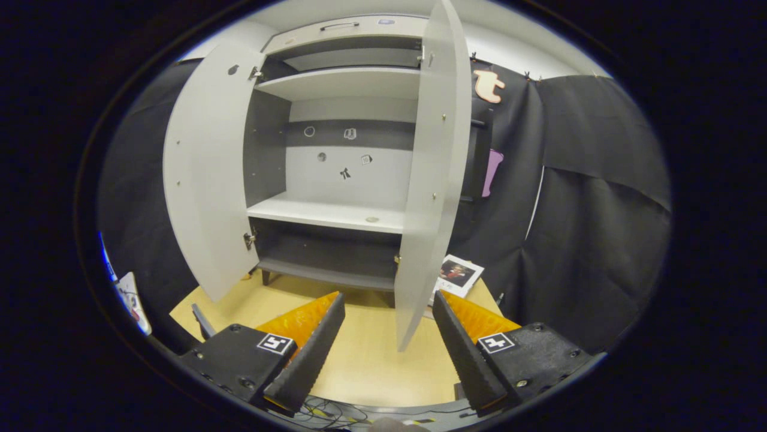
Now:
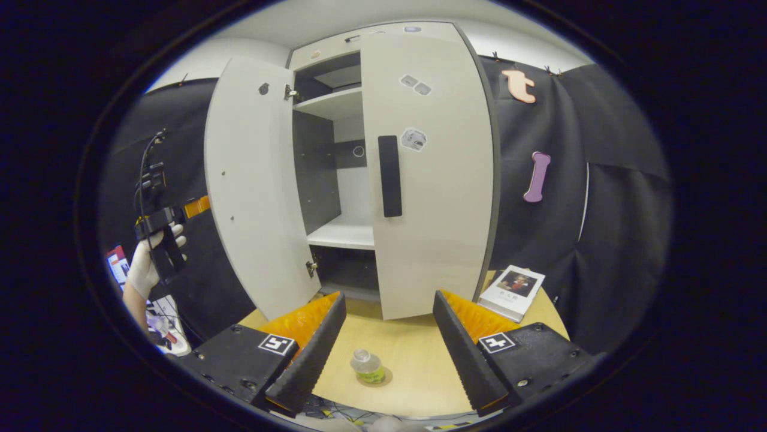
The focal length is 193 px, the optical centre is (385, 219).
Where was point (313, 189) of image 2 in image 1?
[259, 164]
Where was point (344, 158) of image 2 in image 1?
[294, 136]
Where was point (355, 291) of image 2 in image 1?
[292, 268]
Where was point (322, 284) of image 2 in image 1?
[260, 258]
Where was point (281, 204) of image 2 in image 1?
[228, 176]
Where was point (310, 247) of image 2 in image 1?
[249, 219]
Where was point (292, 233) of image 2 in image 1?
[234, 204]
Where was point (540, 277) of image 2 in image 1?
[479, 269]
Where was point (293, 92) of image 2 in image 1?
[259, 73]
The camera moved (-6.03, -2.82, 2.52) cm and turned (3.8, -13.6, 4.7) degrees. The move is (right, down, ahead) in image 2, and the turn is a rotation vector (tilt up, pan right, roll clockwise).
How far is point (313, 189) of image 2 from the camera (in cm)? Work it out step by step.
Match in image 1: (259, 164)
Lens distortion: too large to triangulate
Depth ≈ 53.5 cm
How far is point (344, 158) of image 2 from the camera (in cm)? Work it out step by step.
Match in image 1: (294, 136)
Lens distortion: too large to triangulate
Depth ≈ 64.4 cm
